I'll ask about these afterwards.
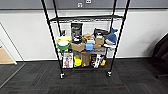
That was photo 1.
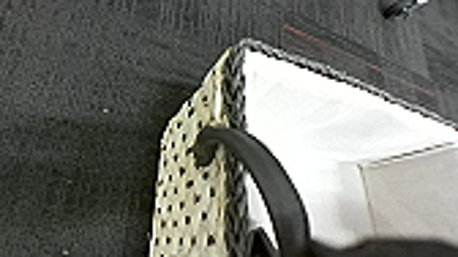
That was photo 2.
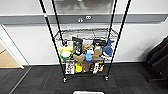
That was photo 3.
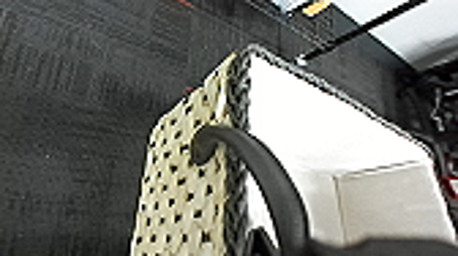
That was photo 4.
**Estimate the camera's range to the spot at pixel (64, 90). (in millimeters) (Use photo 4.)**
549 mm

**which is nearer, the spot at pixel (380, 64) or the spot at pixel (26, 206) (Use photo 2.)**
The spot at pixel (26, 206)

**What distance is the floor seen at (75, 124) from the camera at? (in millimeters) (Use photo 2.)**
274 mm

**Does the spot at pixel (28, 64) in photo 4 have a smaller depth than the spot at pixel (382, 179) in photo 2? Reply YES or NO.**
NO

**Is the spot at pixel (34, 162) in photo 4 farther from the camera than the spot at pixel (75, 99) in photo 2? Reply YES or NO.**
YES

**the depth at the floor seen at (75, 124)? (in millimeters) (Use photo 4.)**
549 mm

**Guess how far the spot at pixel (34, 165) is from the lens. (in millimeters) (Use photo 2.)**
248 mm

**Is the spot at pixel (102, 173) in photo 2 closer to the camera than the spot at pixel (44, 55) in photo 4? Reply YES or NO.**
YES

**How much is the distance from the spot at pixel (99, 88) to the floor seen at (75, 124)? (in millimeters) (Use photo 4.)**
104 mm

